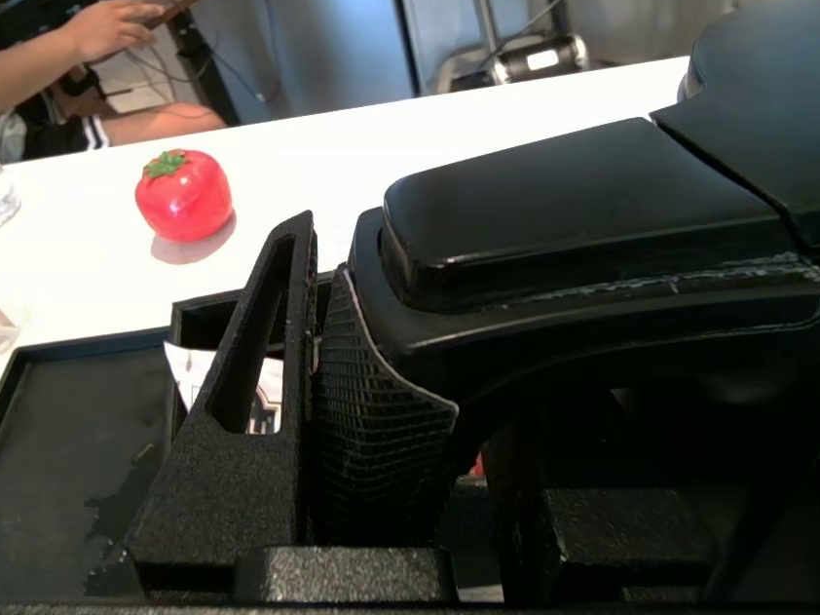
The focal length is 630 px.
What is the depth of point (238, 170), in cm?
58.6
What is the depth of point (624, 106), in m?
0.490
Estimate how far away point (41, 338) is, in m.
0.504
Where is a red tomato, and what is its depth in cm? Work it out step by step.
Position in the image: (183, 199)
Endpoints: (162, 152), (204, 237)
Size in the image = √((204 - 162)² + (237 - 152)²) = 95 px
Real size ≈ 7.9 cm
Depth = focal length × real size / size in the image = 630 × 7.9 / 95 = 52.4 cm
